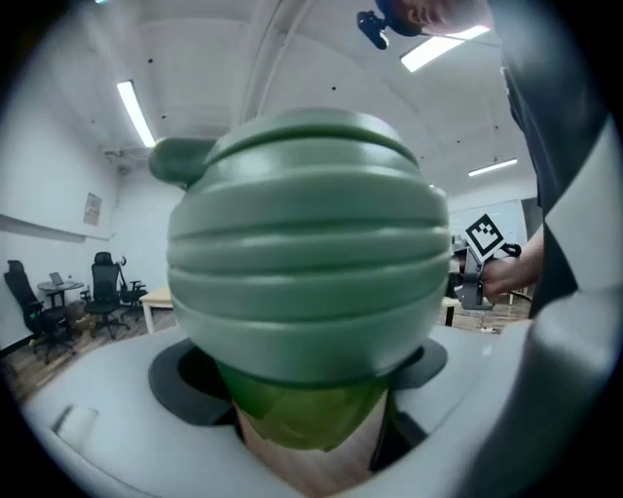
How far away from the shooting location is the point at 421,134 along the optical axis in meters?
2.305

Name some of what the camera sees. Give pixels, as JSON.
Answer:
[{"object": "cup", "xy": [307, 282]}]

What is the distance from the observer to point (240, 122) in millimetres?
1899

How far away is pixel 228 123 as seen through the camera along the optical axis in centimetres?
195.8
